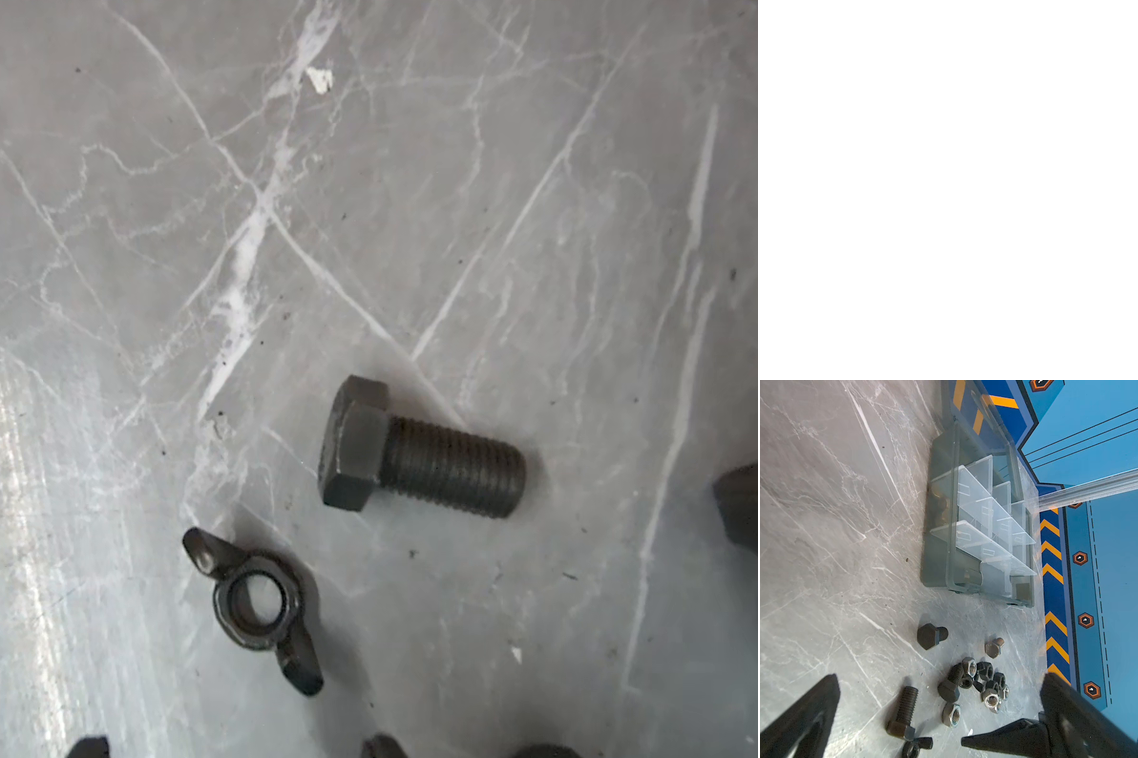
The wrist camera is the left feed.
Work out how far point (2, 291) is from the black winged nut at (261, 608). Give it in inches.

~4.0in.

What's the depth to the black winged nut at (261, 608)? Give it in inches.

~5.8in.

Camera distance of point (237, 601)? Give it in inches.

~5.7in.

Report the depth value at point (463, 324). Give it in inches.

~6.3in.

